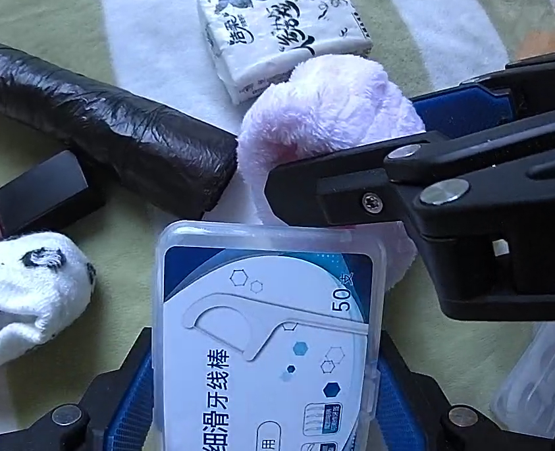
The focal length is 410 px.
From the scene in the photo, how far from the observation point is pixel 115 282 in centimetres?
13.4

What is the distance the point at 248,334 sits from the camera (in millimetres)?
103

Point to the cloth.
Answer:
[319, 103]

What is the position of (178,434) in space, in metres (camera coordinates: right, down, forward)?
(-0.028, 0.058, 0.100)

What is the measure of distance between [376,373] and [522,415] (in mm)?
88

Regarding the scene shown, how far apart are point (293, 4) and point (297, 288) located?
11.2 cm

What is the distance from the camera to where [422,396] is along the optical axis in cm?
9.1

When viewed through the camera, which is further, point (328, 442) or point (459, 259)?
point (328, 442)

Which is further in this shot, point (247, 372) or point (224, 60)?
point (224, 60)

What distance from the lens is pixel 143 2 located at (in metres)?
0.154

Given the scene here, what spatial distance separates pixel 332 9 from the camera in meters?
0.146

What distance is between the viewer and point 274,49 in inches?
5.55

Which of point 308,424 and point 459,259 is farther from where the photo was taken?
point 308,424

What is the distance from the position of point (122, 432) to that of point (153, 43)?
144 mm

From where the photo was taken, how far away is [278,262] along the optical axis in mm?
105

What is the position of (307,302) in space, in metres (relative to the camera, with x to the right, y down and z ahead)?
(0.008, 0.020, 0.106)

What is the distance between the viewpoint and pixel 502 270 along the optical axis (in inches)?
2.80

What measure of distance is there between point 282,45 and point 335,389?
12.0 centimetres
